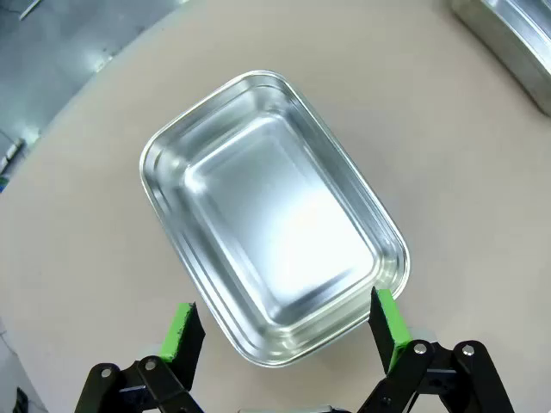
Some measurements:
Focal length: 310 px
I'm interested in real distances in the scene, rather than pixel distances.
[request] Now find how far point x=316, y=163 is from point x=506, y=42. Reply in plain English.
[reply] The segment joining point x=506, y=42 and point x=316, y=163 has a length of 231 millimeters.
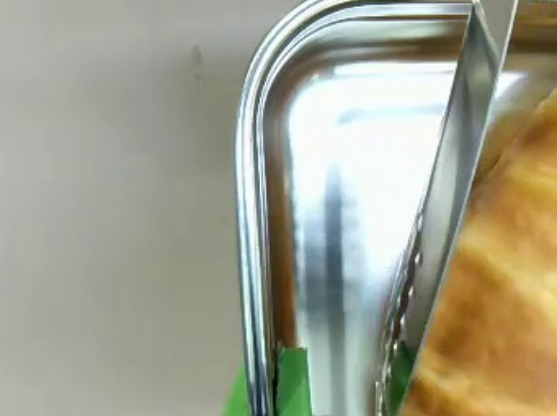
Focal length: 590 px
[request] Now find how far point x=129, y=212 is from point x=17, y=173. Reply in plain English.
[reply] The segment joining point x=17, y=173 and point x=129, y=212 has a length of 68 millimeters.
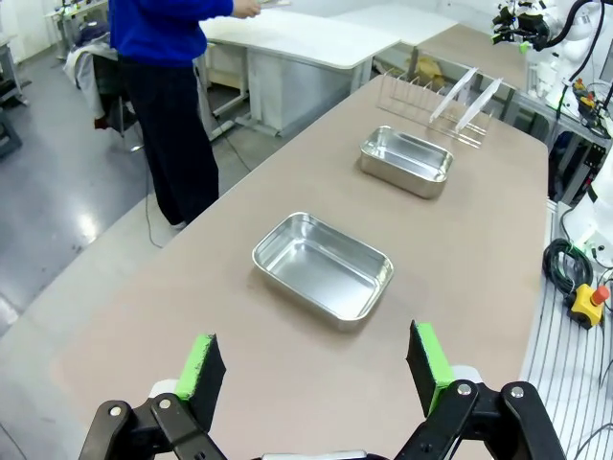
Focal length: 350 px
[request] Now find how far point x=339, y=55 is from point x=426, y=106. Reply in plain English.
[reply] The segment joining point x=426, y=106 and point x=339, y=55 has a length of 450 millimeters.
